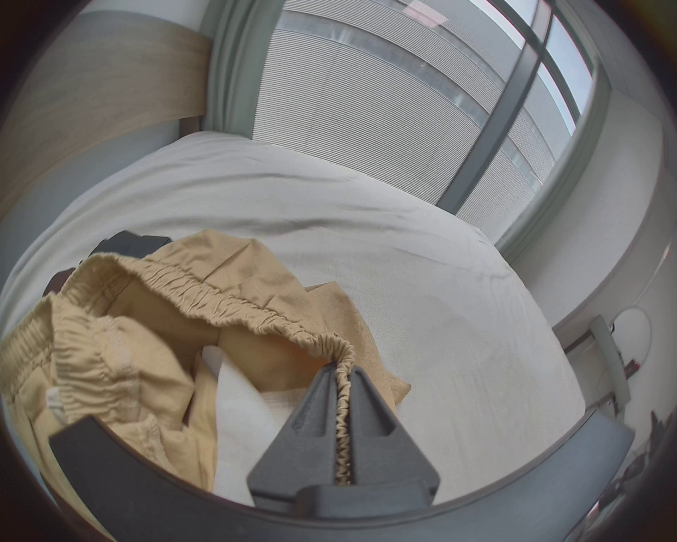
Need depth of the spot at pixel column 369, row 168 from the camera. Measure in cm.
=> 102cm
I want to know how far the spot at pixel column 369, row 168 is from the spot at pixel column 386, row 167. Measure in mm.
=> 115mm
